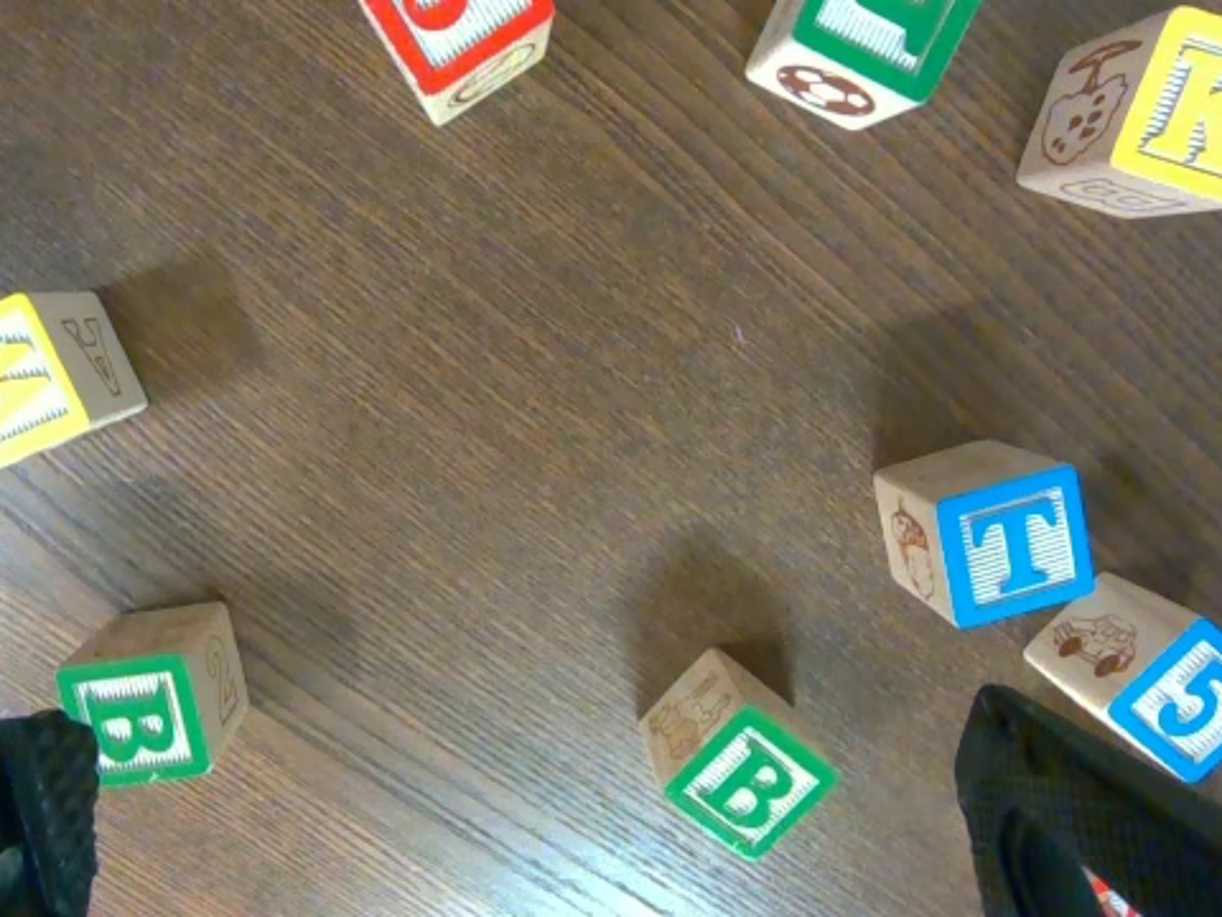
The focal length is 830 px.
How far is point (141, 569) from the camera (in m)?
0.208
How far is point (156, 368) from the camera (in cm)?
19.8
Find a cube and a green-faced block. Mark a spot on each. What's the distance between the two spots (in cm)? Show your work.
Cube: at (24, 373), depth ≈ 16.8 cm
Green-faced block: at (154, 683), depth ≈ 18.1 cm
Offset across the image ≈ 7.0 cm
Depth offset = 18.1 - 16.8 = 1.3 cm
Total distance = √(offset across the image² + depth offset²) = √(7.0² + 1.3²) = 7.1 cm
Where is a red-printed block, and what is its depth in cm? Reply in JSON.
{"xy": [464, 42], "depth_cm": 15.5}
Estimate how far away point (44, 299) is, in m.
0.170
